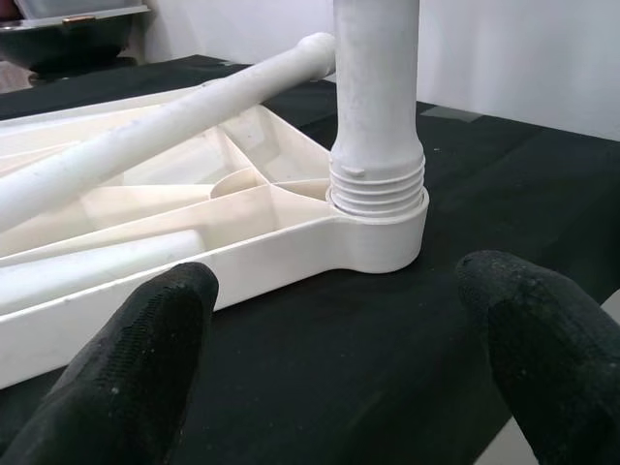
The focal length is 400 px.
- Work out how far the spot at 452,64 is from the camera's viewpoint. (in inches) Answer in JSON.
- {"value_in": 18}
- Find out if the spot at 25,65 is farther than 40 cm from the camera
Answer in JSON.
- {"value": true}
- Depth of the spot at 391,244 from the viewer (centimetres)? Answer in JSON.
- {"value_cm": 21}
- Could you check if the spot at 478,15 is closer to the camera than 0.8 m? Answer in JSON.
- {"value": true}
